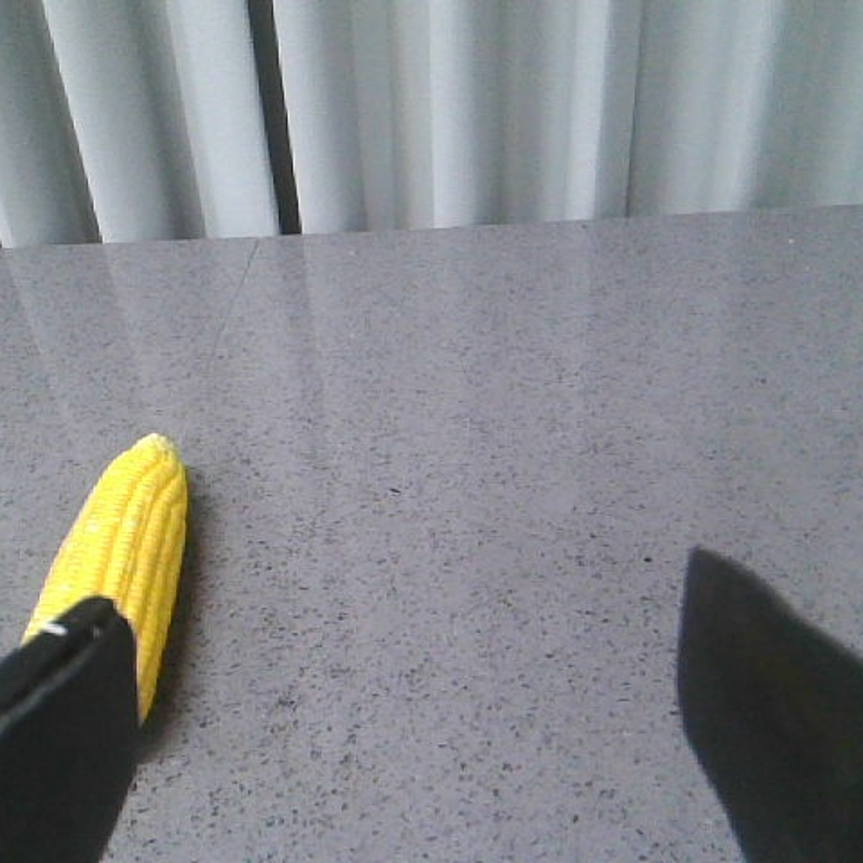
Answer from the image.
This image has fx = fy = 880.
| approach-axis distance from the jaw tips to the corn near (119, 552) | 20.9 centimeters |
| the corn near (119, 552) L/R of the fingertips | left |
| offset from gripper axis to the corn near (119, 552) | left: 11.3 centimeters, then down: 10.4 centimeters |
